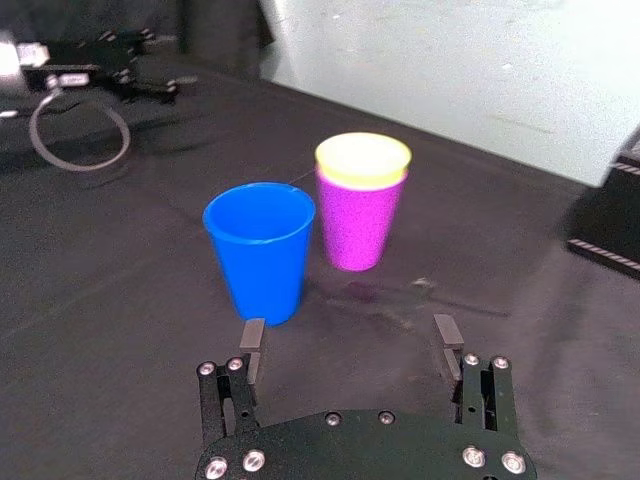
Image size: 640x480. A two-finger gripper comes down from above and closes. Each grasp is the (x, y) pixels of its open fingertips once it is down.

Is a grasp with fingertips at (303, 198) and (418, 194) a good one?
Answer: Yes

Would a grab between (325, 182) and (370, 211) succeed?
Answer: No

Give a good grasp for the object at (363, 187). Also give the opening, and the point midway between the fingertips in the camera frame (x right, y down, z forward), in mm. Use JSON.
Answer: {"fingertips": [[303, 185], [416, 195]], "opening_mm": 84, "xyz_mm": [26, -42, 292]}

